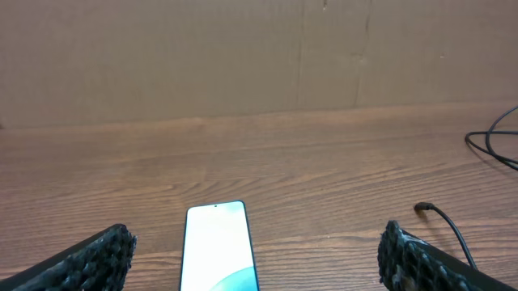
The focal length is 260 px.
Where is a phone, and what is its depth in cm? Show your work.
Pixel: (218, 265)
Edge pixels: (184, 245), (251, 245)
Apparent span = 251 - 184 = 67 px
Actual span ~ 7.6 cm
Distance from the camera = focal length * actual span / apparent span = 260 * 7.6 / 67 = 29.5 cm
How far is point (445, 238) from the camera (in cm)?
30.3
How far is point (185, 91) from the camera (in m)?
0.596
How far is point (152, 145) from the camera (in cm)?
51.1
